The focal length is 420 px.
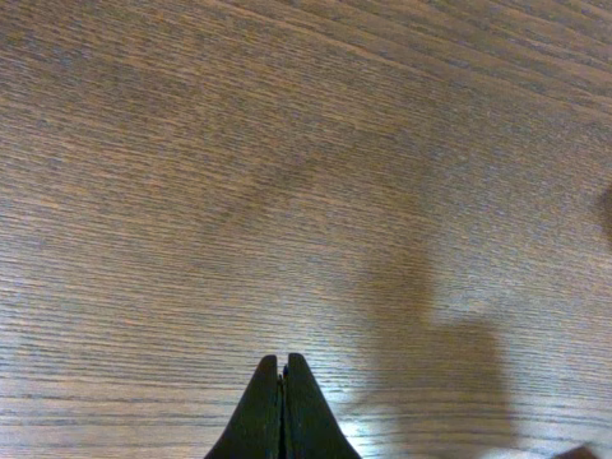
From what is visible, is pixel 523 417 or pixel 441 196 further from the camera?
pixel 523 417

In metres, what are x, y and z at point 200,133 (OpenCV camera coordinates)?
(-0.036, -0.033, 0.141)

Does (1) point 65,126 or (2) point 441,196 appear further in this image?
(2) point 441,196

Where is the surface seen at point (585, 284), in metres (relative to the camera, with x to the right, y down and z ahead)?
(0.131, 0.026, 0.198)

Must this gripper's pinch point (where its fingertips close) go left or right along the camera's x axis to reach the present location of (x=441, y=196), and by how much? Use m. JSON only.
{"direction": "right", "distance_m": 0.060}

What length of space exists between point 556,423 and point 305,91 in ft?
0.685

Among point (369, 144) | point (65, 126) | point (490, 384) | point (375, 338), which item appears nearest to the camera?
point (65, 126)

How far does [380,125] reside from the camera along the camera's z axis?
155 millimetres

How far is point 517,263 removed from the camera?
186 millimetres

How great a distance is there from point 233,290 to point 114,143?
6.7 cm

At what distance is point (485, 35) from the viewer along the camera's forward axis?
0.157m

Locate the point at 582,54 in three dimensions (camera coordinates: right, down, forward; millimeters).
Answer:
(110, -70, 169)

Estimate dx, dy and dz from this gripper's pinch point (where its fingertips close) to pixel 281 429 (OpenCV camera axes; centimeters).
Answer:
(0.1, -0.1, -2.6)

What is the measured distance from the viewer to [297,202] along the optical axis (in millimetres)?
155

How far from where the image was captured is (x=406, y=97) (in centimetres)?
15.5

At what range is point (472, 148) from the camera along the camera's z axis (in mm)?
167

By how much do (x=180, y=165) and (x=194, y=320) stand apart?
5.9 cm

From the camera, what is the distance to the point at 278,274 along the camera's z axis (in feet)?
0.525

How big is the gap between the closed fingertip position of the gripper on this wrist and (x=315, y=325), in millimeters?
75

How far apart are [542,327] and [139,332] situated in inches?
7.06

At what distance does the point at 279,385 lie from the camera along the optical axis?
0.251 feet

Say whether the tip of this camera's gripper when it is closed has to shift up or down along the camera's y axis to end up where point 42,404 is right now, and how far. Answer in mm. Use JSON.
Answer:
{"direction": "down", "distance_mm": 32}

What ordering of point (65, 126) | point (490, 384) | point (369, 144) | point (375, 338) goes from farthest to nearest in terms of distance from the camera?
point (490, 384) → point (375, 338) → point (369, 144) → point (65, 126)

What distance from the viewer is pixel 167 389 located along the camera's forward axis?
16.0 centimetres

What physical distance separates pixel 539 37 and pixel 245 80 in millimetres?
115

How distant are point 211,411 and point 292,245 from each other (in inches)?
3.03

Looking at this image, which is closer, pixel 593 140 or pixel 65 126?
pixel 65 126
